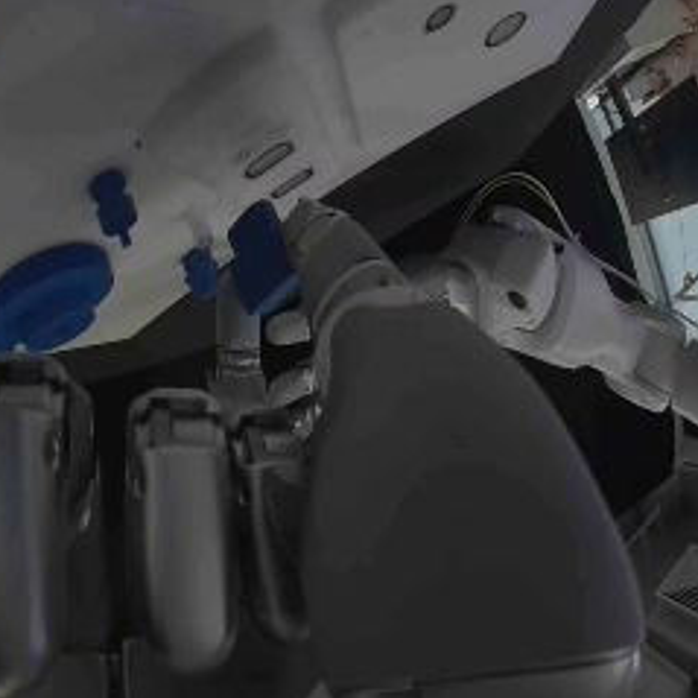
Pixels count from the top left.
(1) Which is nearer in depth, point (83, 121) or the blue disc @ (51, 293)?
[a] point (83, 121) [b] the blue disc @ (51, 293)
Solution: a
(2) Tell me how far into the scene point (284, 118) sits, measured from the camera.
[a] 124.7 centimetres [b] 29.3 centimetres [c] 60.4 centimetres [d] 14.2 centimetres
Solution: d
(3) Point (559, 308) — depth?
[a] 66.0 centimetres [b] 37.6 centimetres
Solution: b
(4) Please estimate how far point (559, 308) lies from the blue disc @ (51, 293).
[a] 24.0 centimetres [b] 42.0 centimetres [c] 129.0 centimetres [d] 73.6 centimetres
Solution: b
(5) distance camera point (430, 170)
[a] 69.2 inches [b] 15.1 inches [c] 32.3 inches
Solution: b
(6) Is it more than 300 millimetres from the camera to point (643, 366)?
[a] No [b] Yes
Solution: b
